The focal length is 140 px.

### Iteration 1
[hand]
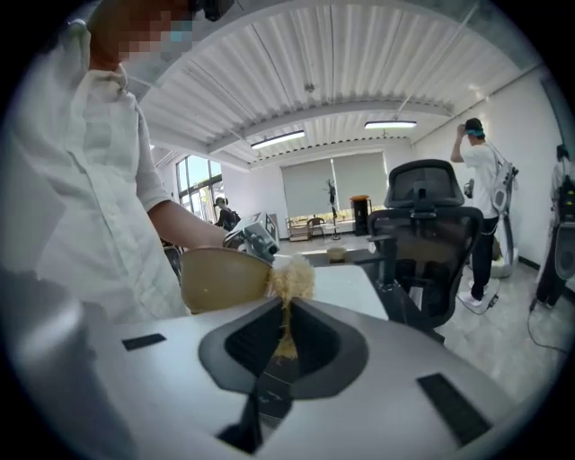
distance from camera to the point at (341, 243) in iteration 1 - 3.33 meters.

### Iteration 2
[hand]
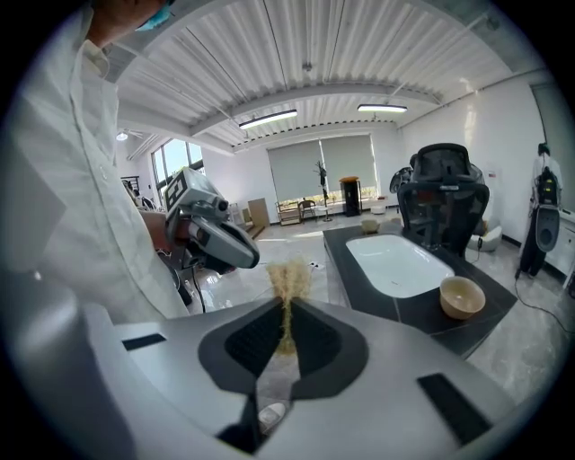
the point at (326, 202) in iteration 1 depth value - 4.11 meters.
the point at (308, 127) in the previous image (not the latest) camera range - 2.74 meters.
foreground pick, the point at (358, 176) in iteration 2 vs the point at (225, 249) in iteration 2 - The point at (225, 249) in iteration 2.
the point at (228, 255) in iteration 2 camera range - 0.16 meters.
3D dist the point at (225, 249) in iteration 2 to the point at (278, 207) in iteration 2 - 4.24 meters.
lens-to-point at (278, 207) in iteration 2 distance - 4.31 meters.
